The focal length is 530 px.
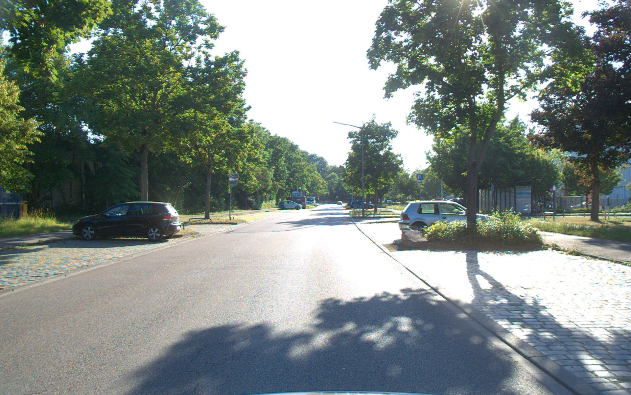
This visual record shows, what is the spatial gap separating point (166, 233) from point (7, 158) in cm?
823

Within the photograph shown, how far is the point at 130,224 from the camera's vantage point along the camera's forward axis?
67.7 feet

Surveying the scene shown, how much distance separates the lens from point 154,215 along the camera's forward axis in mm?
20873

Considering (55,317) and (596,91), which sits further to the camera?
(596,91)

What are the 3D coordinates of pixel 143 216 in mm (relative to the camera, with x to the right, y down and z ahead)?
(-6977, 811, 20878)

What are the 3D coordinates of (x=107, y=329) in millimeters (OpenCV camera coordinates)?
(-2649, 1591, 6588)

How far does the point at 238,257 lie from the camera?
1488 centimetres

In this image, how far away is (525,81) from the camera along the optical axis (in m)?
17.6

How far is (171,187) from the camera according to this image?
153 ft

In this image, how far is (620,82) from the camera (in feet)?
93.6

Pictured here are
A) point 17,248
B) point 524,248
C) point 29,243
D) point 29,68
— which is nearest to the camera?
point 29,68

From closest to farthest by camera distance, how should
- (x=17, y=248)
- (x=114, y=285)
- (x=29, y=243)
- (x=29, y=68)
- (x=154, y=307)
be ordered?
(x=154, y=307) < (x=114, y=285) < (x=29, y=68) < (x=17, y=248) < (x=29, y=243)

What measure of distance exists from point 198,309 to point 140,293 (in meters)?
2.02

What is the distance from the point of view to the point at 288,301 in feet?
27.1

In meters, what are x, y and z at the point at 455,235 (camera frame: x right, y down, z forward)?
(4.36, 1.28, 17.15)

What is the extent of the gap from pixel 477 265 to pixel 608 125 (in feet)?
79.6

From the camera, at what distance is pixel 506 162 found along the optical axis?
4648 centimetres

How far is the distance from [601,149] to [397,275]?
24.2 meters

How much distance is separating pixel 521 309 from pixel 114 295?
6508 mm

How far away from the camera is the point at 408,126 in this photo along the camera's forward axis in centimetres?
1832

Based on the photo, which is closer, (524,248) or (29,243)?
(524,248)

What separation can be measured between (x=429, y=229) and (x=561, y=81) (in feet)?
19.8

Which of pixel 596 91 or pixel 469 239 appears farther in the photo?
pixel 596 91
